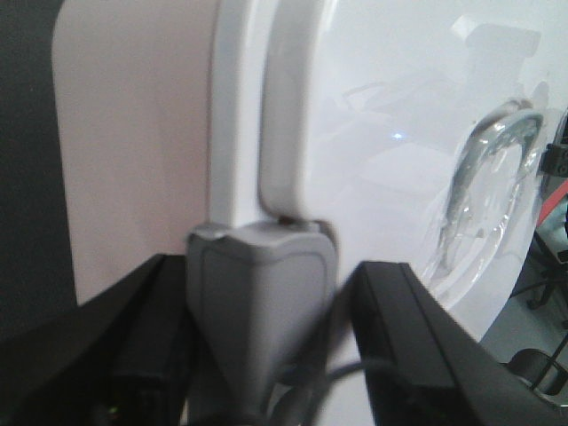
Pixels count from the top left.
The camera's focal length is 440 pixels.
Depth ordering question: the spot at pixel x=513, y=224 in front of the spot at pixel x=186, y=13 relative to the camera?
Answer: nope
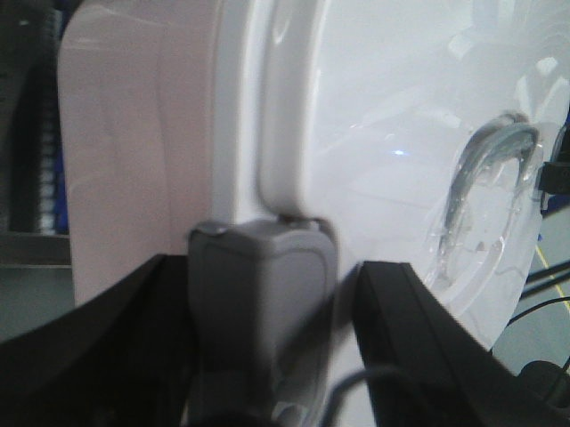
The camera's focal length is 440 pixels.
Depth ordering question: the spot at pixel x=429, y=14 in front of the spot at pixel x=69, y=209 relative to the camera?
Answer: yep
